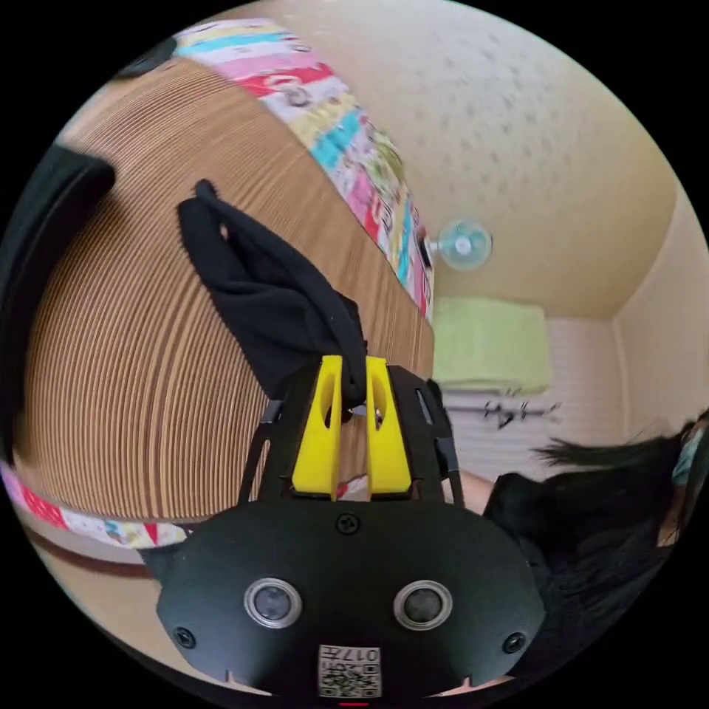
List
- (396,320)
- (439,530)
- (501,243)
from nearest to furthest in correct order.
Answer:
(439,530) < (396,320) < (501,243)

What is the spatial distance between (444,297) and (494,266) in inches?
29.92

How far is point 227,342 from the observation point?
0.308 metres

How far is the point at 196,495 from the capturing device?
234mm

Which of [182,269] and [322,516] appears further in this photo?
[182,269]

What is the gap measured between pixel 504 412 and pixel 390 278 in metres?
2.393

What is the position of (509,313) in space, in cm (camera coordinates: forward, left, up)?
(205.5, -179.5, 58.6)

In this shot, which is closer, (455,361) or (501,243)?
(501,243)

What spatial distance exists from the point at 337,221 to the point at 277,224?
26.1 centimetres

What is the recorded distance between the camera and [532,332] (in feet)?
6.333

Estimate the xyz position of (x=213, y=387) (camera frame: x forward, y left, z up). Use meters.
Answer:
(0.289, 0.235, -0.040)

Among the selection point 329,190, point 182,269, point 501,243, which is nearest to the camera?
point 182,269

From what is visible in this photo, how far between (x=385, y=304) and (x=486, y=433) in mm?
2401

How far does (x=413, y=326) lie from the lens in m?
1.142

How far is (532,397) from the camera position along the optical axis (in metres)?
2.080

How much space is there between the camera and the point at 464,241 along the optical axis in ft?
3.931

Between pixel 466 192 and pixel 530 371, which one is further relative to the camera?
pixel 530 371

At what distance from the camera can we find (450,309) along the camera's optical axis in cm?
233.8

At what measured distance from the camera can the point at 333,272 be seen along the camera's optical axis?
55.4cm

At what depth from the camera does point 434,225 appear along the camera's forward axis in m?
1.387

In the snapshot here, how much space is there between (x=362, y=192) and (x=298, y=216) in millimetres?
480

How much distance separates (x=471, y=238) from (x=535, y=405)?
2.189m

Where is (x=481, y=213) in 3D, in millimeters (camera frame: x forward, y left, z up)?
(1142, -910, 1107)
